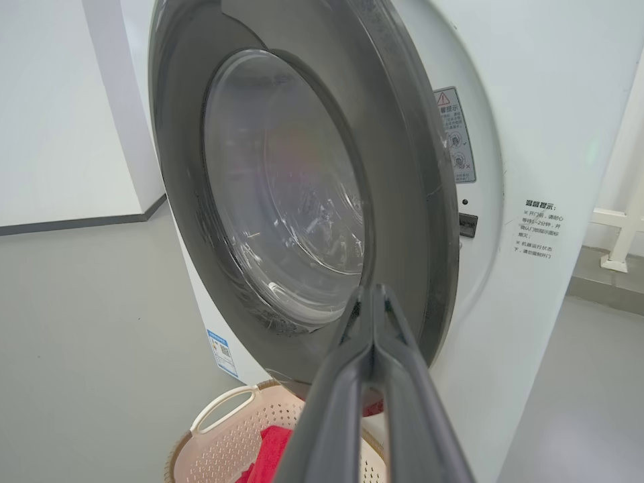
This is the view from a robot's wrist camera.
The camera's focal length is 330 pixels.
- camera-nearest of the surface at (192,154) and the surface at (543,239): the surface at (543,239)
